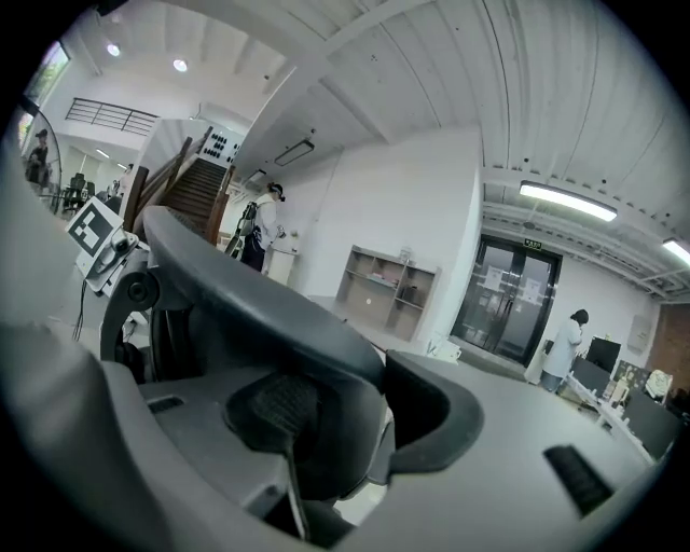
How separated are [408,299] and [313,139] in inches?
109.93

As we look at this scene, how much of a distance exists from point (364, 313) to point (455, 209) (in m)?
1.25

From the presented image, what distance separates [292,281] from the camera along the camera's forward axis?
2544 millimetres

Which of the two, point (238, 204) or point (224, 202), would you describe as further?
point (238, 204)

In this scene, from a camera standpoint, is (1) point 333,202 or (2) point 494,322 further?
(2) point 494,322

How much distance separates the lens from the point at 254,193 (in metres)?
5.39

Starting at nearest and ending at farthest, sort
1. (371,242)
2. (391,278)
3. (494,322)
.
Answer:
(391,278) → (371,242) → (494,322)

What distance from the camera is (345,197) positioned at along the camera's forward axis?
201.8cm

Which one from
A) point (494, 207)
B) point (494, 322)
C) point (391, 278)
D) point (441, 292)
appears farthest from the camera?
point (494, 322)

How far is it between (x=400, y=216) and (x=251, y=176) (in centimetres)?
443.3

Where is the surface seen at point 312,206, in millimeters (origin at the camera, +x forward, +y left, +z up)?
(2511, 628, 1119)

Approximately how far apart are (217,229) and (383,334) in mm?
2853

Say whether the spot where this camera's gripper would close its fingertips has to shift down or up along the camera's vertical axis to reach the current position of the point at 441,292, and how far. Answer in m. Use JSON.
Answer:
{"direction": "down", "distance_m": 0.087}

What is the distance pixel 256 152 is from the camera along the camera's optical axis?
112.63 inches

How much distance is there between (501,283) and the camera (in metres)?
2.65

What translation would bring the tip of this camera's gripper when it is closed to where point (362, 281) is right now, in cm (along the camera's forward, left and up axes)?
(155.0, -13.5, -2.3)

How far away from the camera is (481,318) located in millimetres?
2818

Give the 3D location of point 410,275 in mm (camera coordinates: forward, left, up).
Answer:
(1324, -506, -8)

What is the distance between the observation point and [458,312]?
3139mm

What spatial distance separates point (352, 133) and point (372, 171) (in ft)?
2.54

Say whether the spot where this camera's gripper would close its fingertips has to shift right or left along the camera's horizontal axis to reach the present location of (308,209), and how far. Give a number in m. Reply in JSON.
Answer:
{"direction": "left", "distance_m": 0.687}

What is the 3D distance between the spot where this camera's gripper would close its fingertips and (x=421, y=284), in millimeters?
1290

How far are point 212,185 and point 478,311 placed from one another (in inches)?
295.90

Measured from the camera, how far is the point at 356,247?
1.67 metres

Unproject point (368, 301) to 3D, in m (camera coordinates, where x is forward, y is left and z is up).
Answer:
(1.582, -0.176, -0.265)

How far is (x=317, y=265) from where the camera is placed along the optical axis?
7.160 ft

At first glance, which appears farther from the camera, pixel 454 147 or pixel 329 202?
pixel 329 202
